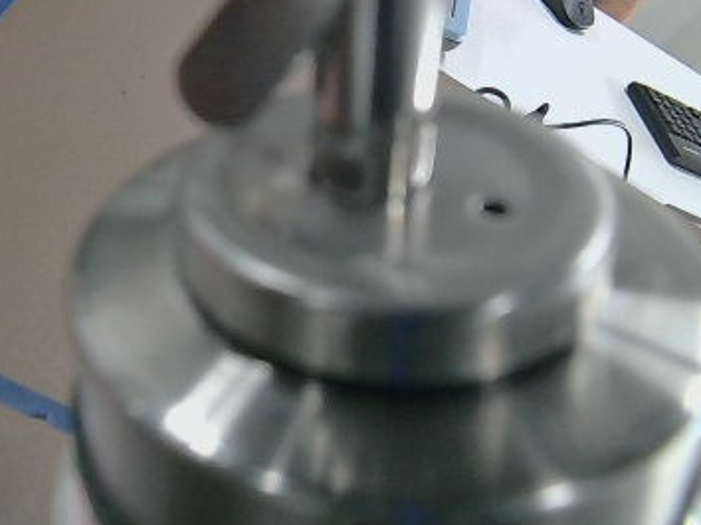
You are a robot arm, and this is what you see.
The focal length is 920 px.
[request] What is the true 3D distance from point (464, 500) to point (404, 228), in cm?
[reply] 3.6 centimetres.
[request] what depth is point (16, 278) at
I need it in cm.
[reply] 33.0 centimetres.
[request] Which is the more distant of point (397, 468) and point (464, 4)?
[reply] Point (464, 4).
[request] Estimate the distance that separates point (16, 278) and point (464, 4). I need it in cm.
[reply] 73.6 centimetres.
[request] What's the z-distance of point (70, 209) from the camera, in cm?
[reply] 36.6 centimetres.
[request] I want to know how far point (559, 260) is from the camera. I need it in cm.
[reply] 12.3 centimetres.
[request] how far is point (70, 209) from point (397, 468) in real life
I need it in cm.
[reply] 28.3 centimetres.
